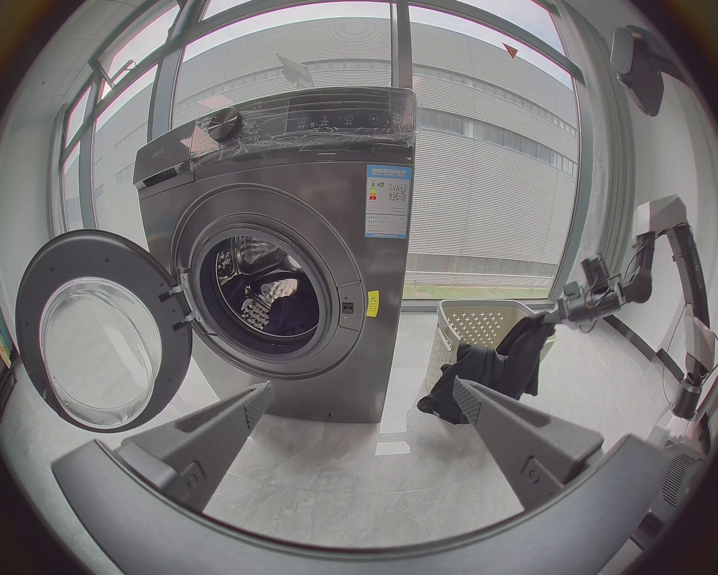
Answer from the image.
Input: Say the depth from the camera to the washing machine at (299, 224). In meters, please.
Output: Approx. 0.298 meters
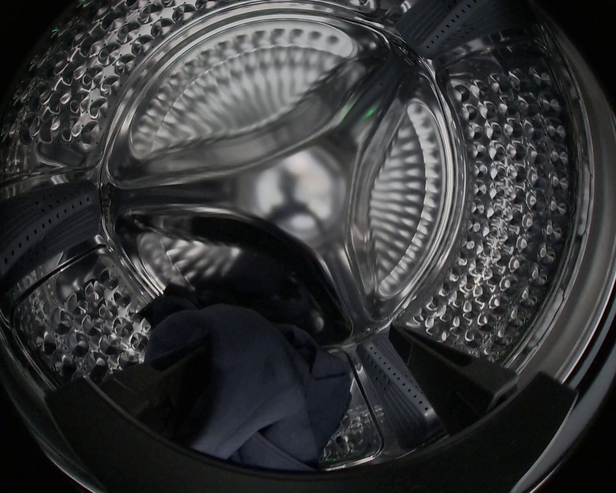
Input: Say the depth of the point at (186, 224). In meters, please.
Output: Approx. 0.150 meters
